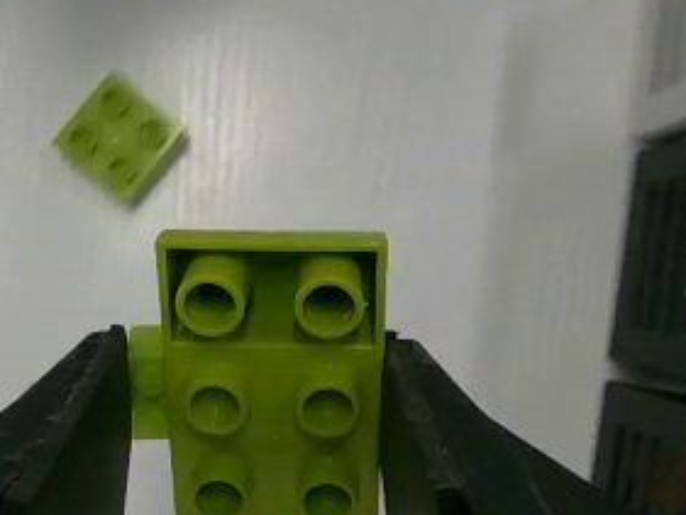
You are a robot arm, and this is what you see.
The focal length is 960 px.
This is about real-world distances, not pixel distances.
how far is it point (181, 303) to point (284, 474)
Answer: roughly 3.3 cm
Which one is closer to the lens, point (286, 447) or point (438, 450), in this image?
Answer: Point (438, 450), I think.
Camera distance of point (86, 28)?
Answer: 32.6 cm, roughly.
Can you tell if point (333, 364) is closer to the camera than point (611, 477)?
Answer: yes
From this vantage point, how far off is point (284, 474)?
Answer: 14.9 cm.
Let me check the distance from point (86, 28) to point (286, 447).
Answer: Straight line: 22.4 cm.
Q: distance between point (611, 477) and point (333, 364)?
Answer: Close to 20.8 cm.
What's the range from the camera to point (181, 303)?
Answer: 13.5 cm from the camera.
